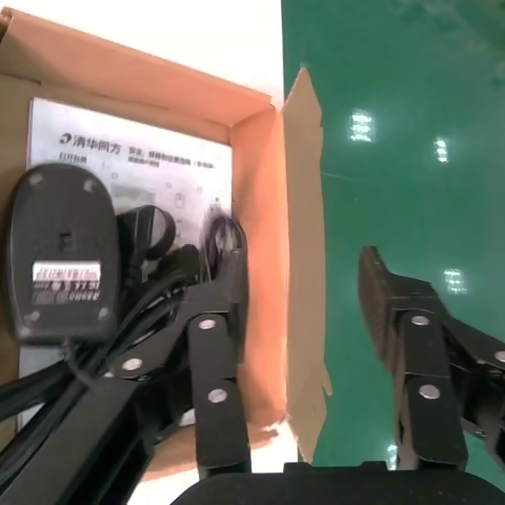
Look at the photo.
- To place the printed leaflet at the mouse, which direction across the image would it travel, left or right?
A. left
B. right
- A.
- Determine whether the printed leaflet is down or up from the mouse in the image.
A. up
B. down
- A.
